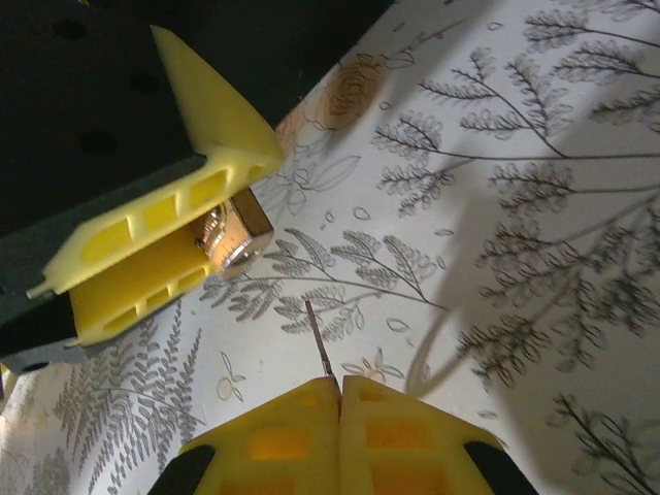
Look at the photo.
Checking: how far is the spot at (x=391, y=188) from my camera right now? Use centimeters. approximately 12.1 centimeters
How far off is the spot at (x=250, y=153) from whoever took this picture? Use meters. approximately 0.090 meters
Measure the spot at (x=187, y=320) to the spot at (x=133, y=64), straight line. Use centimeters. approximately 12.0 centimeters
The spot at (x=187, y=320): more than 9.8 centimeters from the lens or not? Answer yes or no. yes
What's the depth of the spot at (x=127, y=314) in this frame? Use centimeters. approximately 11.6 centimeters
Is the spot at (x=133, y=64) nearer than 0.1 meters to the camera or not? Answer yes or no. yes
